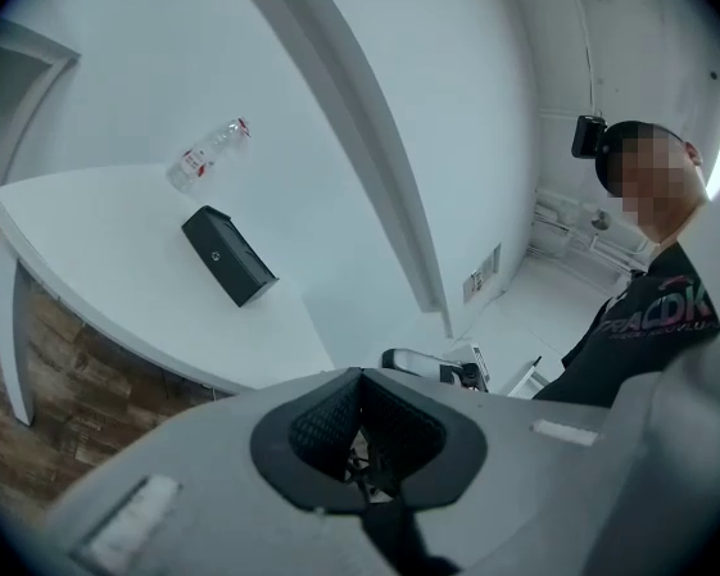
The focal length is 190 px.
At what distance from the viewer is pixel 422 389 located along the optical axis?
8.3cm

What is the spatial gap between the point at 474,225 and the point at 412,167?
2.231ft

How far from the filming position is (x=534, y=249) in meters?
2.004

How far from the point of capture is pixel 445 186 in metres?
0.807

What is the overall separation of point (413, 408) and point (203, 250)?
0.487m

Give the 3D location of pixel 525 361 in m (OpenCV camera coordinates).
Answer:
(1.753, 0.798, 1.645)

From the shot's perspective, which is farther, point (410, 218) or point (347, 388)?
point (410, 218)

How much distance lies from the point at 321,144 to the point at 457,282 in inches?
48.74

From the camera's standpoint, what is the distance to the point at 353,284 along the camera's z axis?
1.030 metres

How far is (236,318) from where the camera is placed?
35.4 cm

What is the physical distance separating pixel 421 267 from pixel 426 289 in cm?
25.2

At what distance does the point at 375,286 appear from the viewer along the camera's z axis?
1.127 metres

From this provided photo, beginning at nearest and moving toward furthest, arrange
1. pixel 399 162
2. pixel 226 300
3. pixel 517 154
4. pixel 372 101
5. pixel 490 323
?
pixel 226 300 → pixel 372 101 → pixel 399 162 → pixel 517 154 → pixel 490 323

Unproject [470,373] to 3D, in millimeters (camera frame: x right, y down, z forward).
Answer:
(136, 108, 213)

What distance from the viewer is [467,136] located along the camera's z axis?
2.376ft

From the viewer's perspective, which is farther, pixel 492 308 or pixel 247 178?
pixel 492 308

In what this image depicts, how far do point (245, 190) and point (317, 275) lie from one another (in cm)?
47.0

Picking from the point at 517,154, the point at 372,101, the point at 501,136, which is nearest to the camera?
the point at 372,101

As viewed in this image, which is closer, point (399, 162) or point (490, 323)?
point (399, 162)

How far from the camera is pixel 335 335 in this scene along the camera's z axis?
115.6 cm

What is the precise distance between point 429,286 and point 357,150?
1.072 metres

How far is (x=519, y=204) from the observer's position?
136.4cm

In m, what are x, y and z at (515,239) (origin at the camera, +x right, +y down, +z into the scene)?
(1.573, -0.475, 1.625)
